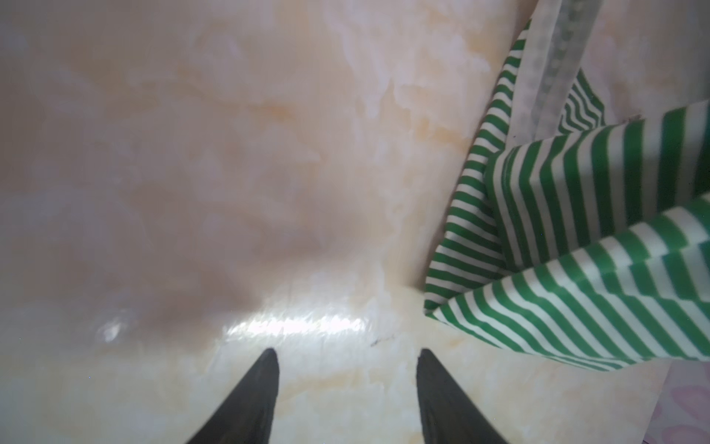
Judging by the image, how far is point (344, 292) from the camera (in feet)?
0.431

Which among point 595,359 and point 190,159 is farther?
point 595,359

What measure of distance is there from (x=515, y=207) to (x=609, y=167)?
0.039m

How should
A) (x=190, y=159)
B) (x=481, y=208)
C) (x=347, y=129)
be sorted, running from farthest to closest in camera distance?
(x=481, y=208)
(x=347, y=129)
(x=190, y=159)

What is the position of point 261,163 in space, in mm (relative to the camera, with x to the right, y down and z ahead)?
(-36, -22, 104)

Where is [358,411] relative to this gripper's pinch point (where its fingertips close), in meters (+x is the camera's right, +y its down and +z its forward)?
(0.007, 0.056, 0.056)

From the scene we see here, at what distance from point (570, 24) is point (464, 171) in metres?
0.101

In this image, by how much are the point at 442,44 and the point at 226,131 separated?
0.116m

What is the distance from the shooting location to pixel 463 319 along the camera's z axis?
0.132 m

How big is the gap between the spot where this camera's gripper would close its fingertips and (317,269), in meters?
0.043

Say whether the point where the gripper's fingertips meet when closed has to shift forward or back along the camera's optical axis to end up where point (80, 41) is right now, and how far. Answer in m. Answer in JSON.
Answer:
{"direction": "back", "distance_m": 0.017}

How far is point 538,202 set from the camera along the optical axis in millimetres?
123

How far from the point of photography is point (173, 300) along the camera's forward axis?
10.0 centimetres

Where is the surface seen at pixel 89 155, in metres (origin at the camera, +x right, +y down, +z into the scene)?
(-0.085, -0.020, 0.082)

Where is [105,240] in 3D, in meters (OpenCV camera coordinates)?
(-0.085, 0.006, 0.088)

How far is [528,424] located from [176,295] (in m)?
0.327

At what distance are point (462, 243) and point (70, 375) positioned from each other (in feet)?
0.613

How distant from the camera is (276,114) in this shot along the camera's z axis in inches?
4.06

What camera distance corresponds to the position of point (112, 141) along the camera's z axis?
84 mm

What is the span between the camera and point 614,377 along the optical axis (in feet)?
1.051

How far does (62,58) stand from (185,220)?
0.185 ft

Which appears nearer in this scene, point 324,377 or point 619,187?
point 619,187

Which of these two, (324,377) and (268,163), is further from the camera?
(324,377)

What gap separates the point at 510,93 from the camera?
15.0 cm

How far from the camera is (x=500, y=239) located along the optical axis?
153mm

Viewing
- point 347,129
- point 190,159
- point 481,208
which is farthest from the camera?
point 481,208

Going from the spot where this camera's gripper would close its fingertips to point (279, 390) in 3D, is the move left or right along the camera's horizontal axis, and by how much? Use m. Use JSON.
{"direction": "left", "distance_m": 0.033}
